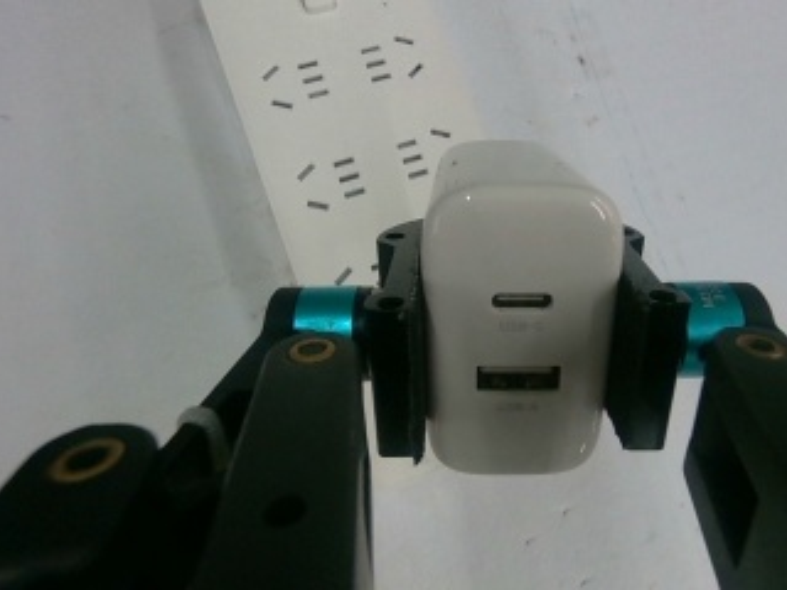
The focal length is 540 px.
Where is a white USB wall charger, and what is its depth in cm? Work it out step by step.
Location: (522, 227)
Edge pixels: (429, 308), (613, 308)
Size in the image = 613 − 429 = 184 px
Actual size ≈ 3.1 cm
Distance from the camera = focal length × actual size / size in the image = 540 × 3.1 / 184 = 9.1 cm
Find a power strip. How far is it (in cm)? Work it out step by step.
Location: (348, 87)
Edge pixels: (255, 153), (462, 82)
Size in the image = √((462 − 255)² + (153 − 82)²) = 219 px
Actual size ≈ 8.5 cm
Distance from the camera = focal length × actual size / size in the image = 540 × 8.5 / 219 = 21.0 cm
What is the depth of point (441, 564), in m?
0.209
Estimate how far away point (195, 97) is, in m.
0.227
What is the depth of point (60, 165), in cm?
21.3
